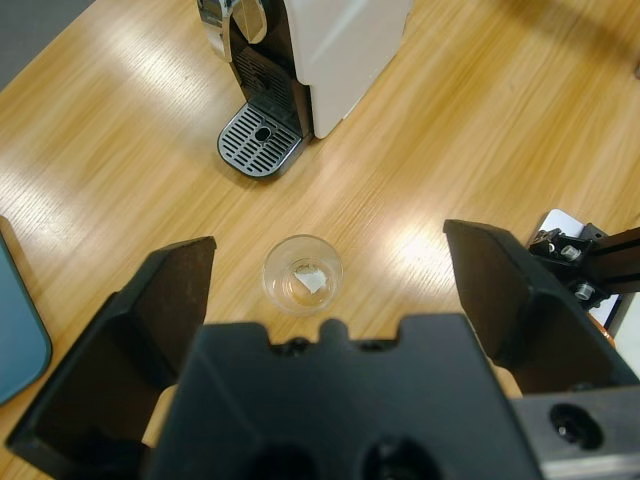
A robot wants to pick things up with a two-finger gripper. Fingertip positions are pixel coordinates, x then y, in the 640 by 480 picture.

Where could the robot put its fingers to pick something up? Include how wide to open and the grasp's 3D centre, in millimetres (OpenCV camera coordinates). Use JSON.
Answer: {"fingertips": [[309, 266], [315, 233]], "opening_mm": 34, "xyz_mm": [-14, -9, 290]}

